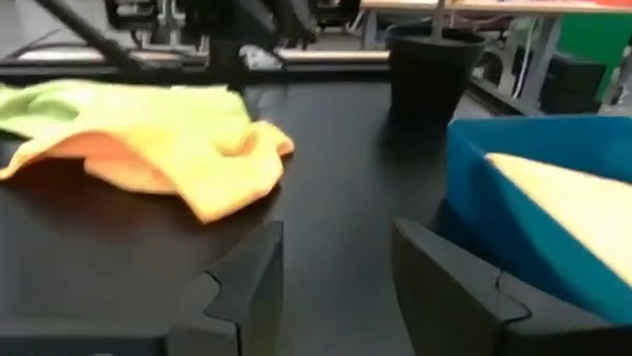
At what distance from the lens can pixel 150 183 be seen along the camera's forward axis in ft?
1.109

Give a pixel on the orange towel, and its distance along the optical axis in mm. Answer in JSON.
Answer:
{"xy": [178, 163], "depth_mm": 329}

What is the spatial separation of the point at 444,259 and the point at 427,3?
2.215 meters

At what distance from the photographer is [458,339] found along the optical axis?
73 millimetres

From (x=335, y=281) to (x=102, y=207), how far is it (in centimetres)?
19.7

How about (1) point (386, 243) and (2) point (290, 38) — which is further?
(1) point (386, 243)

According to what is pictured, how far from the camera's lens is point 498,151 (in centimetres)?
36.4

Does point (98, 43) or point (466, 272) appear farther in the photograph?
point (98, 43)

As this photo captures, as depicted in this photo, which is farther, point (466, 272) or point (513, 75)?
point (513, 75)

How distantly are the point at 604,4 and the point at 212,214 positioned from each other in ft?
9.220

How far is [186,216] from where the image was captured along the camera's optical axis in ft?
1.078

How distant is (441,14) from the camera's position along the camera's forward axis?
502mm

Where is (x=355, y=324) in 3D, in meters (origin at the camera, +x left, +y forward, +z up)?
(-0.023, 0.250, -0.086)

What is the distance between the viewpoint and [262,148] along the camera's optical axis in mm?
384

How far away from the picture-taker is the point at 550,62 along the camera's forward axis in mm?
2618

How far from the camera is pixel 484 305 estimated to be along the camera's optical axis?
6.5 centimetres

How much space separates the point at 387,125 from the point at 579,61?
2.576 m

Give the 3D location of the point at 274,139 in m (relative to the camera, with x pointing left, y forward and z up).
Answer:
(0.041, 0.404, 0.037)
